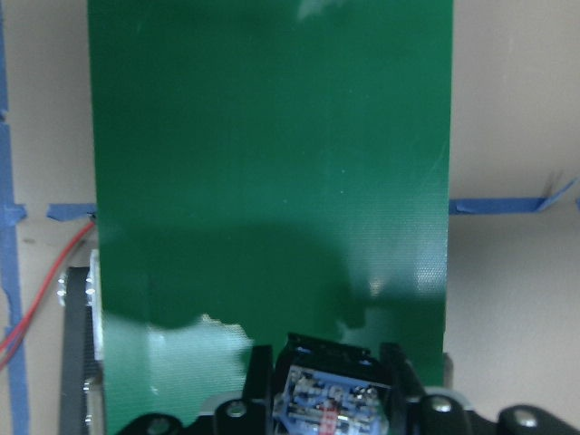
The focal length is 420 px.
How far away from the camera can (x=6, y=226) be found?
23.1cm

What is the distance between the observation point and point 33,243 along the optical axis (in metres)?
0.23

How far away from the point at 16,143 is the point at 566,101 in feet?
1.10

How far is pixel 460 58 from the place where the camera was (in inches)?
10.20

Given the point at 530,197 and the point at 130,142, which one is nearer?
the point at 130,142

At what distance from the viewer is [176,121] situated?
0.17 meters

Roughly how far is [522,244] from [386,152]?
156mm

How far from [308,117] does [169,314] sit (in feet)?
0.33

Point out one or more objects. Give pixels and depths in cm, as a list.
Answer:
- button (331,400): 13.7 cm

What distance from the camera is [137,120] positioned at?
6.50 inches

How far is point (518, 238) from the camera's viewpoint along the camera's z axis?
10.94 inches

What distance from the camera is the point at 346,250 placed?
18.2 cm

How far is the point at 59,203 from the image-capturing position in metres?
0.23

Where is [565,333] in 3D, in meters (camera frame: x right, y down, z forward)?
(0.189, 0.081, 0.291)

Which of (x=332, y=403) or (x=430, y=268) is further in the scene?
(x=430, y=268)

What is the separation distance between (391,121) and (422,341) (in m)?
0.10

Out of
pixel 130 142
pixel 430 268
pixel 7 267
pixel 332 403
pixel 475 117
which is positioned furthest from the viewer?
pixel 475 117

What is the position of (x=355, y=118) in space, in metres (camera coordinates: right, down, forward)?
(0.026, -0.042, 0.177)
